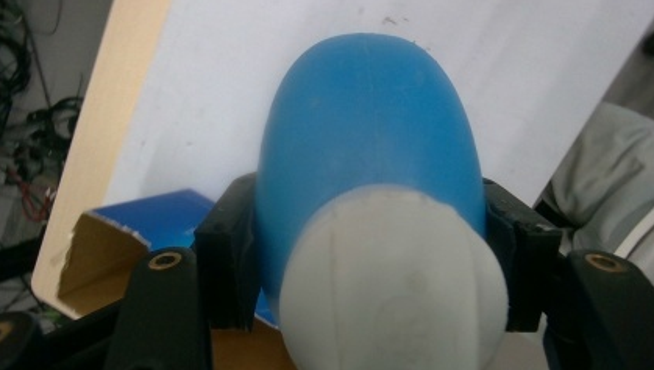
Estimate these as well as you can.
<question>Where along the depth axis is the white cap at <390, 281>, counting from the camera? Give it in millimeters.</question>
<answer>Its depth is about 50 mm.</answer>
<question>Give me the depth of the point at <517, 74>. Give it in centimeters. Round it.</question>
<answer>That's 37 cm.</answer>
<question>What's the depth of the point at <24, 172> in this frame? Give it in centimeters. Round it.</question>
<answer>129 cm, roughly.</answer>
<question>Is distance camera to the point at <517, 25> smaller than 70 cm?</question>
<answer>Yep</answer>
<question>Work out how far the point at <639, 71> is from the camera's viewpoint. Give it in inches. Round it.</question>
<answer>The depth is 35 in.</answer>
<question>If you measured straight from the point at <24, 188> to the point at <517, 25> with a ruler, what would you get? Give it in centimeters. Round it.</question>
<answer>About 167 cm.</answer>
